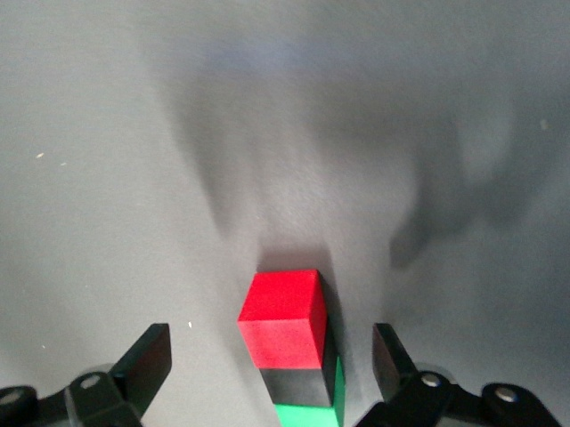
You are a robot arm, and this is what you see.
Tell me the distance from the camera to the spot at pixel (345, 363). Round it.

0.21 metres

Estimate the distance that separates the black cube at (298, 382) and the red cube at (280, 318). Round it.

0.04 metres

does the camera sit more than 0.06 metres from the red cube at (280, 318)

yes

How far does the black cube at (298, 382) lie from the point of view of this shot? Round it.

0.17 metres

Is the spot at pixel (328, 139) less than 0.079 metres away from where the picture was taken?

no

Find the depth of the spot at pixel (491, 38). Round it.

0.12 metres

